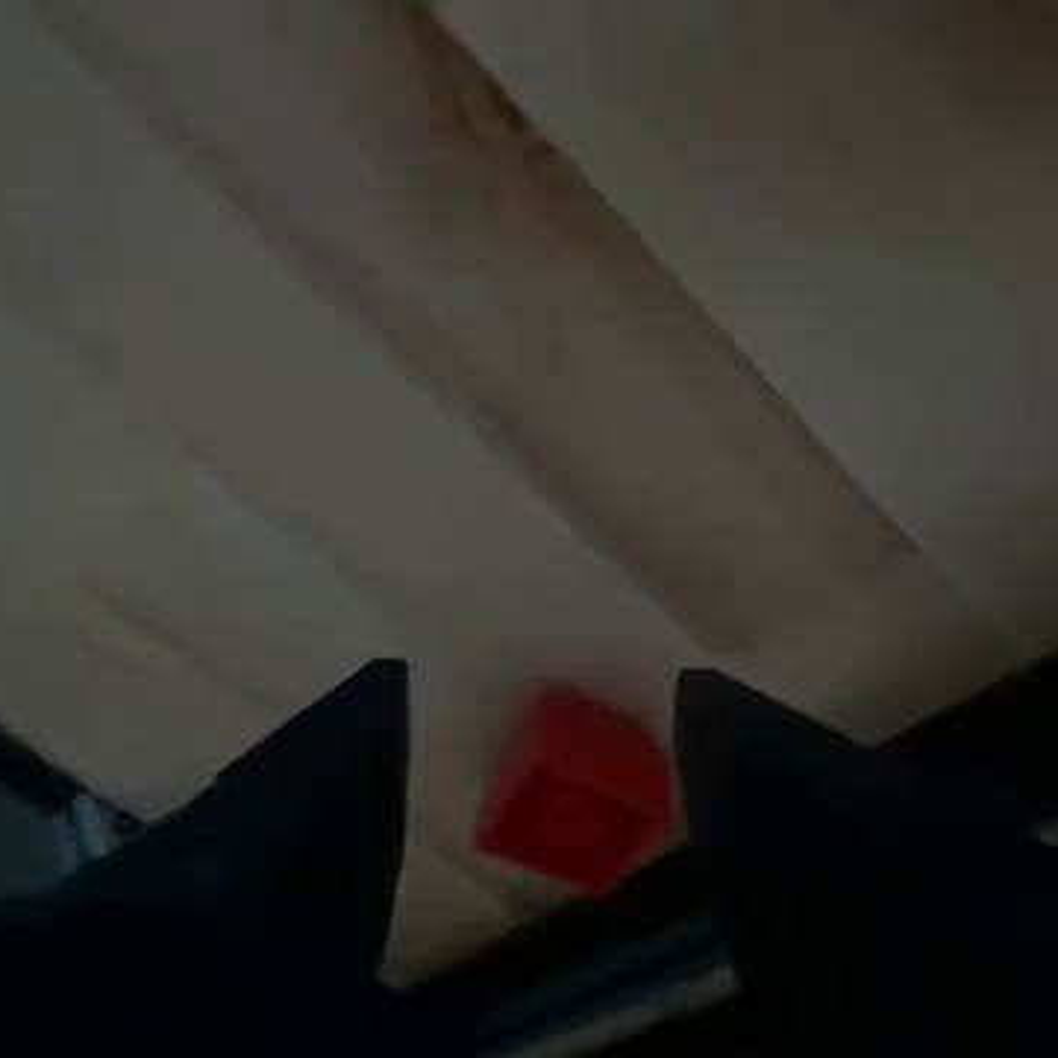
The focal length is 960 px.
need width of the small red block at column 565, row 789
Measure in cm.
3.9 centimeters.

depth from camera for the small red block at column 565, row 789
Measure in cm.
19.8 centimeters.

